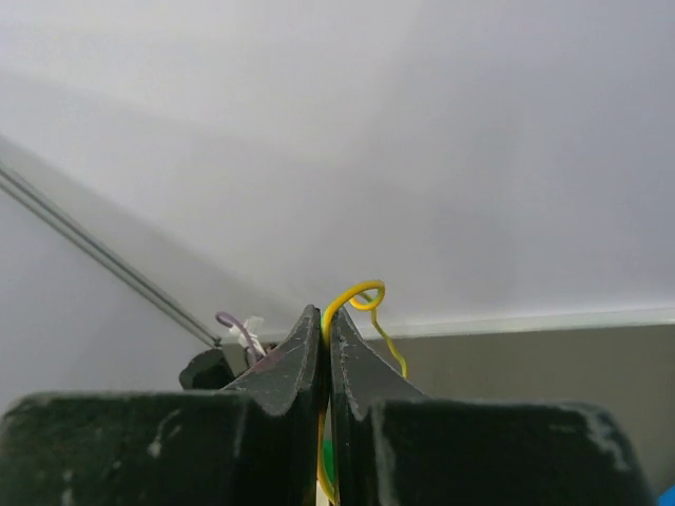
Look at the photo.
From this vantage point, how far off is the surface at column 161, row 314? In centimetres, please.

104.2

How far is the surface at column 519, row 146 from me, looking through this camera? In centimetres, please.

50.2

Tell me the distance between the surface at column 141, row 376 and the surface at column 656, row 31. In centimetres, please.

108.6

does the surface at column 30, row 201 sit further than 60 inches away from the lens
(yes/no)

no

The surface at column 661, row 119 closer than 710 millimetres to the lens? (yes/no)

yes

